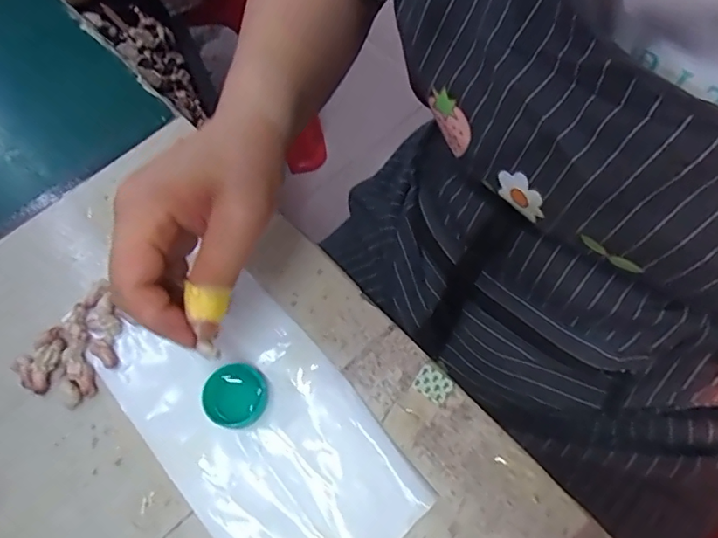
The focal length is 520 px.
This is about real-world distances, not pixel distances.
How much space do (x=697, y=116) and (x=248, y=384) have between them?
9.03 inches

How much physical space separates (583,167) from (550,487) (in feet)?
0.51

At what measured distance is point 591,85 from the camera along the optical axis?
212 millimetres

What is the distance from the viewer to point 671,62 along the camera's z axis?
0.696 ft

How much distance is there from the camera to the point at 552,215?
0.906ft

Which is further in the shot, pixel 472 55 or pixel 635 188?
pixel 472 55

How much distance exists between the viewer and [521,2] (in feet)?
0.75

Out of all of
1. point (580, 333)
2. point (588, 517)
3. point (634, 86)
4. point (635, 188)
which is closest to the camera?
point (634, 86)

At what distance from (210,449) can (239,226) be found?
4.67 inches

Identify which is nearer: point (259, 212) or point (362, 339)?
point (259, 212)

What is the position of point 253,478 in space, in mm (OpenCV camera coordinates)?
(-53, 106, 264)

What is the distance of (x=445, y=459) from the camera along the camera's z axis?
0.870ft

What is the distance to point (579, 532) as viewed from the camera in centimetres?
24.8

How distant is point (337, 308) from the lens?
0.982 ft

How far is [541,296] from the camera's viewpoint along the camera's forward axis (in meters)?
0.36

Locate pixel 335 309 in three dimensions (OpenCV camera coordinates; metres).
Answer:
(-0.013, 0.023, 0.299)

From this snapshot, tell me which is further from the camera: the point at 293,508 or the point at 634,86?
the point at 293,508

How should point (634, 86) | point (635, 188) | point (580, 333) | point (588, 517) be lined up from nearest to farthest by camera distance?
point (634, 86) < point (635, 188) < point (588, 517) < point (580, 333)

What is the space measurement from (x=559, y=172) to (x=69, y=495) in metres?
0.29

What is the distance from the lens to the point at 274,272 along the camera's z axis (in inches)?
12.19

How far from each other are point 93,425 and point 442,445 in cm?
18.5

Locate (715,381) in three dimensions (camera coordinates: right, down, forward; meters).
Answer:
(0.231, 0.073, 0.338)

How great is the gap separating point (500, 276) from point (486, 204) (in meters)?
0.05
